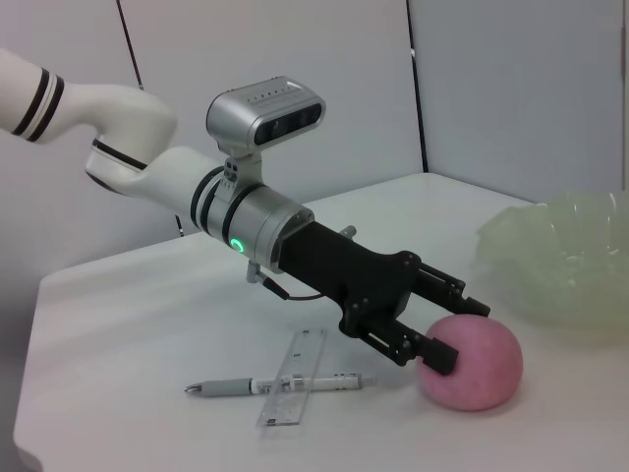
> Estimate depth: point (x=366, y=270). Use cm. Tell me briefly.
40.6 centimeters.
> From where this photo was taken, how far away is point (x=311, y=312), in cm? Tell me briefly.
Depth: 57.6 centimeters.
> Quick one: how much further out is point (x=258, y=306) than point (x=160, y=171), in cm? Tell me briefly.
12.4 centimeters more distance.
